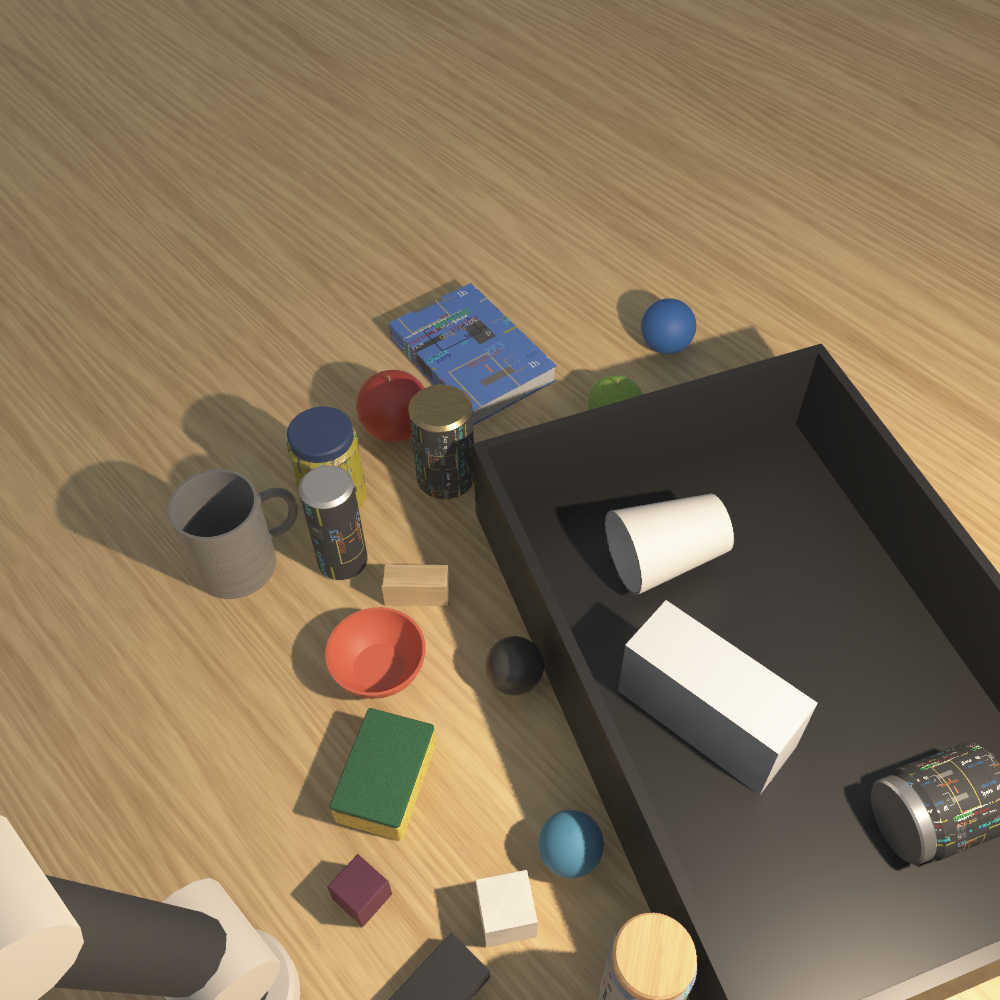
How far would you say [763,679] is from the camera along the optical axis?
37.94 inches

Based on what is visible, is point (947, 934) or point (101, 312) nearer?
point (947, 934)

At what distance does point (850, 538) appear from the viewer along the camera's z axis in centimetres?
116.4

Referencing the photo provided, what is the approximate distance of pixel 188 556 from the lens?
108.8 cm

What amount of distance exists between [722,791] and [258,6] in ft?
4.986

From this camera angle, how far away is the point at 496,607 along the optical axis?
3.677 feet

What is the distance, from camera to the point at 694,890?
0.942 metres

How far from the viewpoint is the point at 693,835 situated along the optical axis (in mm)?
971

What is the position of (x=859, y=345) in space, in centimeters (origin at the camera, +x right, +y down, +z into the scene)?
(44.3, -19.0, 134.2)

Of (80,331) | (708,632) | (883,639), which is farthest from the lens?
(80,331)

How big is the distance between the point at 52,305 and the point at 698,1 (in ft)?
3.833

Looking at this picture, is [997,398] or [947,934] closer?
[947,934]

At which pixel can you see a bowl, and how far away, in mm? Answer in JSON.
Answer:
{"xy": [375, 652], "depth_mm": 1086}

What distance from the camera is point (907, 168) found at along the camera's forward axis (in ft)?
5.096

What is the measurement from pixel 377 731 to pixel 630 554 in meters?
0.327

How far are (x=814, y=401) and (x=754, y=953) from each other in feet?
1.923

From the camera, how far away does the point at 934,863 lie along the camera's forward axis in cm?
95.4

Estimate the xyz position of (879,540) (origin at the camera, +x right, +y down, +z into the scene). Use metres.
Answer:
(0.404, 0.043, 1.158)
